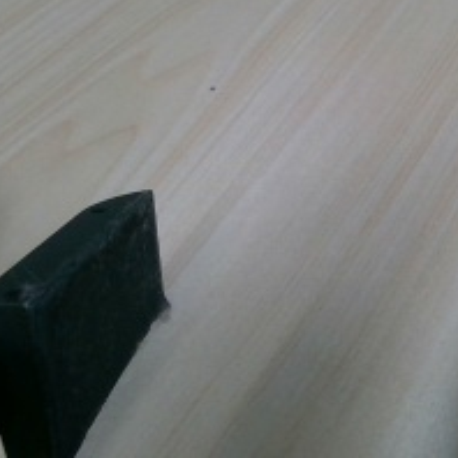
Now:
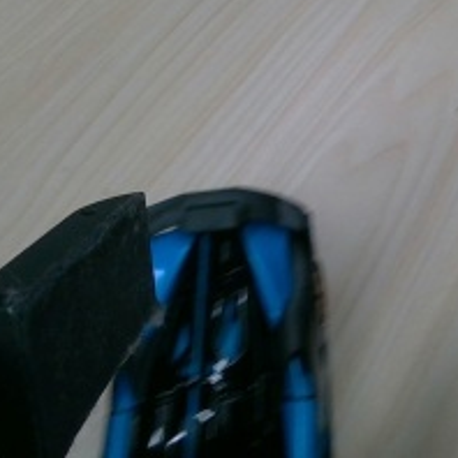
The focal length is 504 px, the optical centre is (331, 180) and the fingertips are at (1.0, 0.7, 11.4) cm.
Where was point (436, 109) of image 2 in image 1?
[184, 90]
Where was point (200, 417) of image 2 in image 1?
out of view
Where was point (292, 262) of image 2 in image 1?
out of view
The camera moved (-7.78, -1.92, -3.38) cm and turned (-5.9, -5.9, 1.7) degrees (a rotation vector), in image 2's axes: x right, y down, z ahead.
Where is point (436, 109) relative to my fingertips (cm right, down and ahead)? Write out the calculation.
In image 1: (184, 90)
Lens distortion: small
Without the rotation = (184, 90) rotated by (5.9, 5.9, -1.7) degrees = (233, 42)
Shift in x = 233 - 436 = -203 px
Pixels from centre = 233 - 331 = -98 px
Depth = (focal length * move right - pixels from centre * move ahead) / shift = (504 * (-7.78) - (-98) * (-3.38)) / (-203) = (-3921.12 - 331.24) / (-203) = -4252.36 / (-203) = 20.9 cm
Right of the camera = (x - centre x) * depth / focal length = (436 - 331) * 20.9 / 504 = 4.4 cm
Down from the camera = (y - centre y) * depth / focal length = (109 - 180) * 20.9 / 504 = -2.9 cm
Offset = (right, down, depth) - fingertips = (4.4, -2.9, 20.9) - (1.0, 0.7, 11.4) = (3.4, -3.6, 9.5) cm
Between the fingers? no
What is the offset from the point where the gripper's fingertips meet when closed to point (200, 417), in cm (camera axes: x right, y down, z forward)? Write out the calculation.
In image 1: out of view, so can't triangulate
Depth by eye ~ 13.3 cm
Right of the camera = (x - centre x) * depth / focal length = (200 - 331) * 13.3 / 504 = -3.5 cm
Down from the camera = (y - centre y) * depth / focal length = (417 - 180) * 13.3 / 504 = 6.3 cm
Offset = (right, down, depth) - fingertips = (-3.5, 6.3, 13.3) - (1.0, 0.7, 11.4) = (-4.5, 5.6, 1.9) cm
Between the fingers? no
